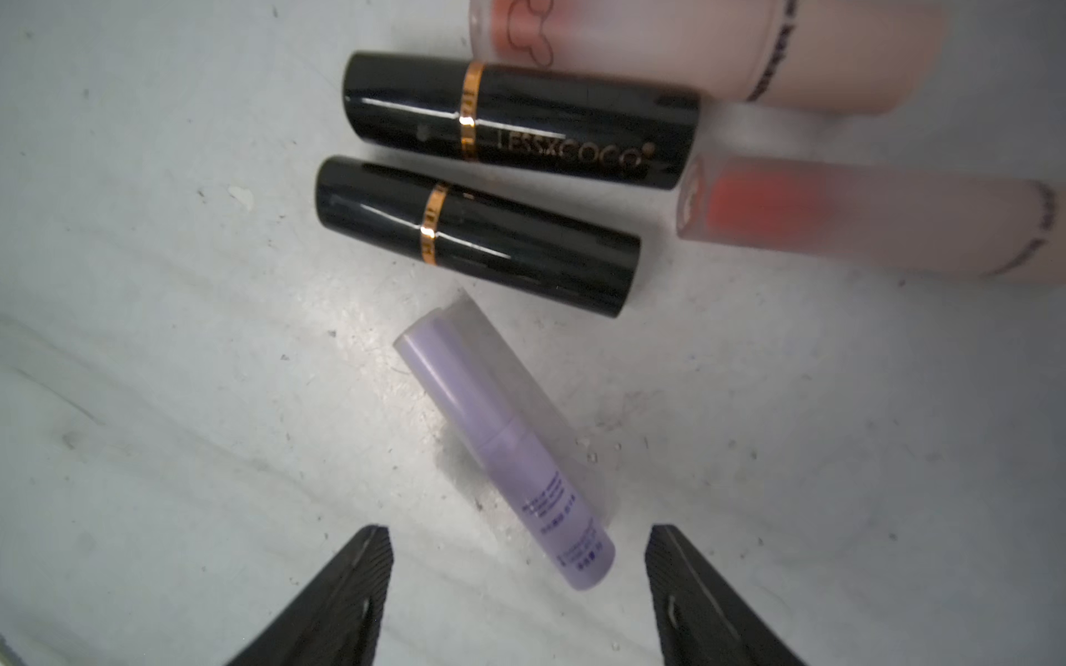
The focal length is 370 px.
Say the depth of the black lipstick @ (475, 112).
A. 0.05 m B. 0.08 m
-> B
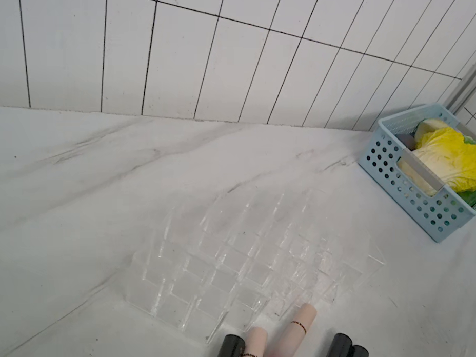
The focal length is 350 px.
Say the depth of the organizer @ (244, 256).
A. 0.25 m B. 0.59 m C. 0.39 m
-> C
